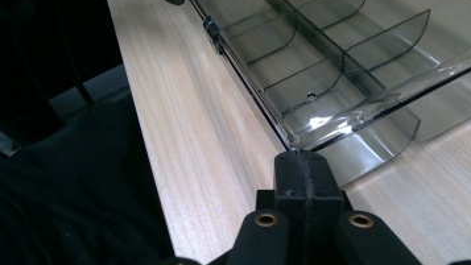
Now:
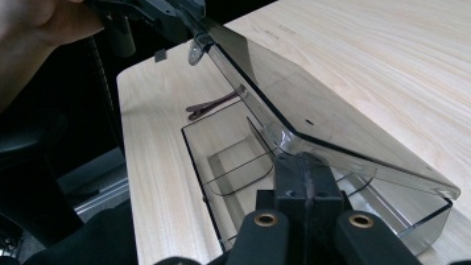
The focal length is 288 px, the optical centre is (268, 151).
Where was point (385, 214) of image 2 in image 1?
[435, 74]
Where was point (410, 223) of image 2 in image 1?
[466, 81]
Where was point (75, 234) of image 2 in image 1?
[63, 128]
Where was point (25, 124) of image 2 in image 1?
out of view
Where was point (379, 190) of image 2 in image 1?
[425, 52]
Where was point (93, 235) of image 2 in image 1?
[83, 128]
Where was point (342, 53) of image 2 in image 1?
out of view
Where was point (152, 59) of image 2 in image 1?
out of view
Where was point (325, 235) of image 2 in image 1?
on the gripper
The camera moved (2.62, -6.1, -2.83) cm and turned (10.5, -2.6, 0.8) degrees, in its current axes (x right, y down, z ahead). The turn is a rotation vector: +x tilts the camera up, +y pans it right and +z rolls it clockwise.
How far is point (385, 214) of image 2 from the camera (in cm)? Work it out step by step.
Same point in image 1: (435, 74)
Lens distortion: small
With the camera's turn undone = (435, 74) rotated by (-10.5, 2.6, -0.8) degrees = (446, 125)
Disparity in y = 125 − 214 = -89 px
Pixels from centre = 125 − 151 = -26 px
Depth = (focal length × move down − pixels from centre × move ahead) ÷ disparity = (288 × (-6.1) − (-26) × (-2.83)) ÷ (-89) = (-1756.8 − 73.58) ÷ (-89) = -1830.38 ÷ (-89) = 20.6 cm
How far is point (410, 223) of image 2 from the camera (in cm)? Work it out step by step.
Same point in image 1: (466, 81)
Lens distortion: small
With the camera's turn undone = (466, 81) rotated by (-10.5, 2.6, -0.8) degrees = (479, 131)
Disparity in y = 131 − 223 = -92 px
Pixels from centre = 131 − 151 = -20 px
Depth = (focal length × move down − pixels from centre × move ahead) ÷ disparity = (288 × (-6.1) − (-20) × (-2.83)) ÷ (-92) = (-1756.8 − 56.6) ÷ (-92) = -1813.4 ÷ (-92) = 19.7 cm
